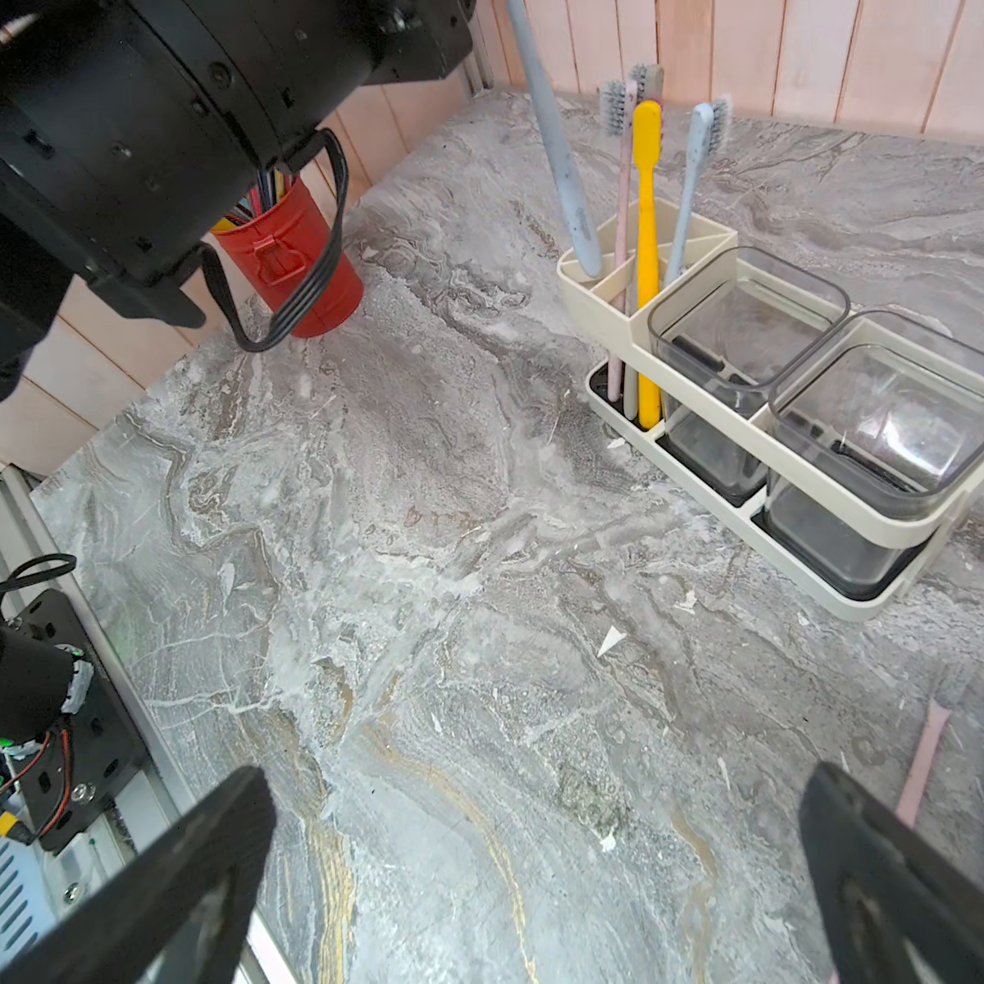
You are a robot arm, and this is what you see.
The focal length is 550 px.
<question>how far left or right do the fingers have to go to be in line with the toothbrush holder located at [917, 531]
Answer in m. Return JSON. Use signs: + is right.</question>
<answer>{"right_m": 0.149}</answer>
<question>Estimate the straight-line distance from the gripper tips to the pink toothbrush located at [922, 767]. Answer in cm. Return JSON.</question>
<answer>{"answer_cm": 25.0}</answer>
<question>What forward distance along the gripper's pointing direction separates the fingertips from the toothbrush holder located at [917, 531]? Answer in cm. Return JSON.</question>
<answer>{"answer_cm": 12.6}</answer>
